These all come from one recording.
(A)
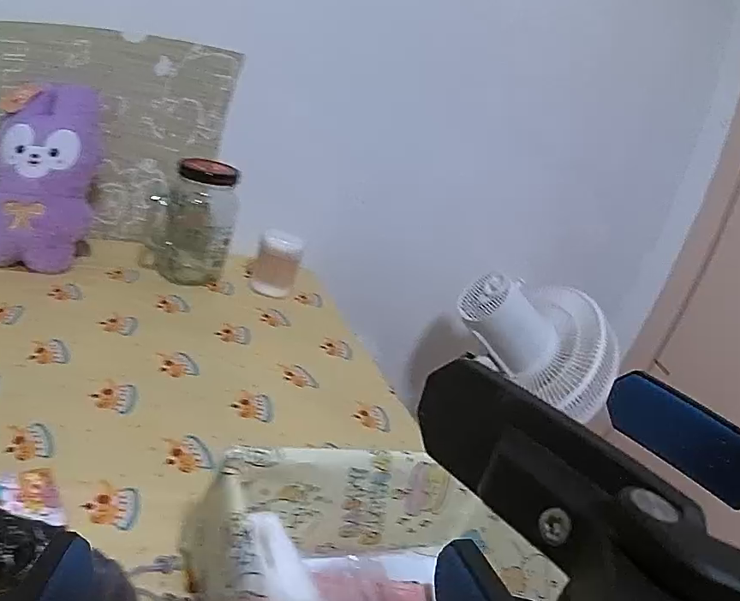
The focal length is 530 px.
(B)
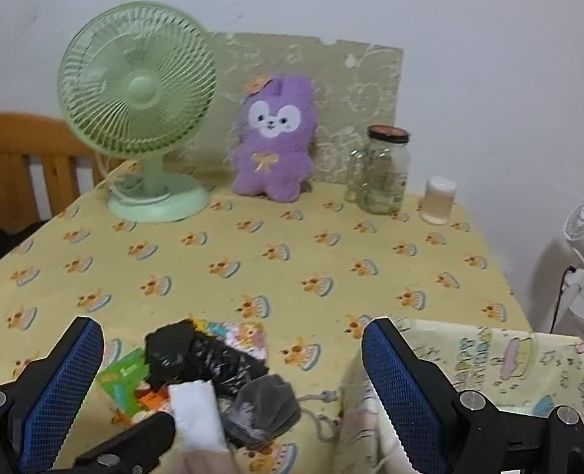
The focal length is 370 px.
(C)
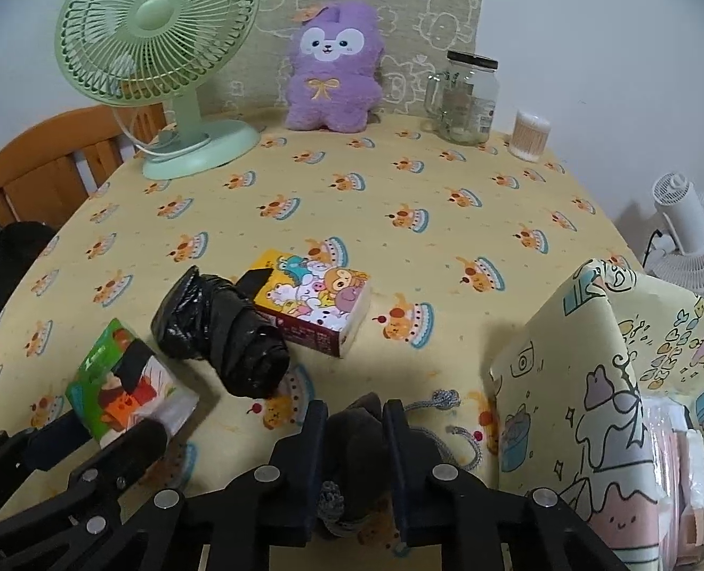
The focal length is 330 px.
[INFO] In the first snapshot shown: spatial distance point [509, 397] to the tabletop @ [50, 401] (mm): 380
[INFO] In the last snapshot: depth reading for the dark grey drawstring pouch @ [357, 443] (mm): 98
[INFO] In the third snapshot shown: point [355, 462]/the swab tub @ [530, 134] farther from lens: swab tub @ [530, 134]
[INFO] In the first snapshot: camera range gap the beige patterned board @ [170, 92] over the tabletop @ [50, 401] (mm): 245
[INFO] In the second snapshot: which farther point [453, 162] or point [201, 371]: point [453, 162]
